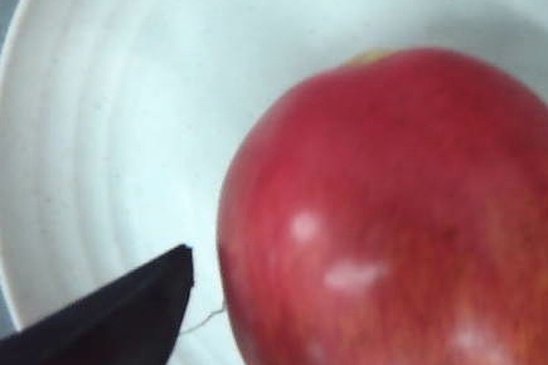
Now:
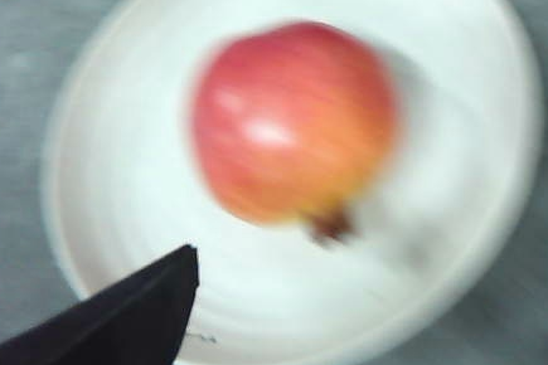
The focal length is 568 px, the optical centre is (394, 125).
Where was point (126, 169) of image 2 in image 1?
[123, 209]
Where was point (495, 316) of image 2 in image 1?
out of view
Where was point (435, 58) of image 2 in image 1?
out of view
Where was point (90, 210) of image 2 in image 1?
[79, 280]
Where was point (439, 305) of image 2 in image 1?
out of view
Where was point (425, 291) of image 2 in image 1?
out of view
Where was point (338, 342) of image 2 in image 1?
out of view
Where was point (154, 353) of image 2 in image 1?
on the gripper
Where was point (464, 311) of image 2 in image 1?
out of view
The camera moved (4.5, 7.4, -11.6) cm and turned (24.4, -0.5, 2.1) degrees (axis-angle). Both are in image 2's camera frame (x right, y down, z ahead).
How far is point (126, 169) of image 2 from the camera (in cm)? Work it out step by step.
In image 1: (123, 209)
Lens distortion: small
Without the rotation = (123, 209) rotated by (-24.4, 0.5, -2.1) degrees = (89, 503)
Parallax in y = 503 − 169 = 334 px
Pixels from centre = 503 − 125 = 378 px
Depth = (focal length × move down − pixels from centre × move ahead) / parallax = (568 × 7.4 − 378 × (-11.6)) / 334 = (4203.2 − (-4384.8)) / 334 = 8588 / 334 = 25.7 cm
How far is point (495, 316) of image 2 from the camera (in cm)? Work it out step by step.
In image 1: out of view, so can't triangulate
Depth ≈ 21.7 cm
